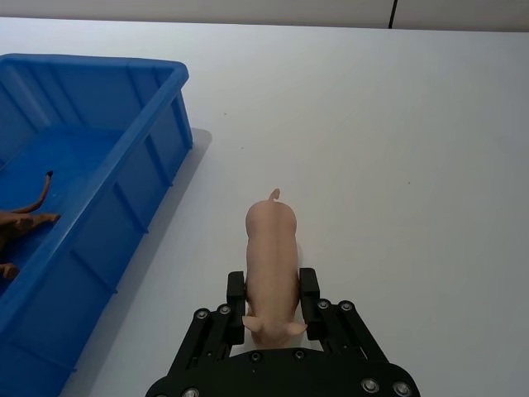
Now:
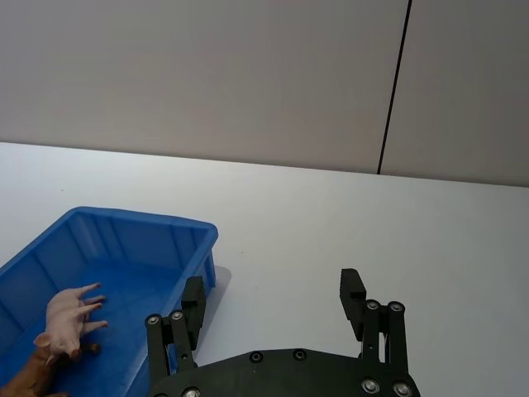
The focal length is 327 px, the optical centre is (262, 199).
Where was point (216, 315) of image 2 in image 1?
[193, 178]
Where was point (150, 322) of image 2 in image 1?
on the gripper
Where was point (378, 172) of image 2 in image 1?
[390, 26]
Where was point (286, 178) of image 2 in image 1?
[277, 37]
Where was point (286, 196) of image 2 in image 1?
[277, 56]
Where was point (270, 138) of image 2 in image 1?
out of view
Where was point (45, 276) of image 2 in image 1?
out of view
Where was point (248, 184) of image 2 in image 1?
[231, 46]
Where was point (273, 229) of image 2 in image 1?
[261, 90]
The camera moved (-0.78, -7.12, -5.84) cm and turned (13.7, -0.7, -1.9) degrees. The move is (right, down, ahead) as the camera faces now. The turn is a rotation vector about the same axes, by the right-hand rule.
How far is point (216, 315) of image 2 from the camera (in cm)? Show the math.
Same point in image 1: (193, 178)
Lens distortion: small
Without the rotation = (193, 178) rotated by (-13.7, 0.7, 1.9) degrees = (196, 254)
Parallax in y = 254 − 315 = -61 px
Pixels from centre = 254 − 199 = 55 px
Depth = (focal length × move down − pixels from centre × move ahead) / parallax = (327 × (-7.12) − 55 × (-5.84)) / (-61) = (-2328.24 − (-321.2)) / (-61) = -2007.04 / (-61) = 32.9 cm
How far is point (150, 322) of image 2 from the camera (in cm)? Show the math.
Same point in image 1: it moves with the camera, so can't triangulate
Estimated depth ≈ 14.7 cm
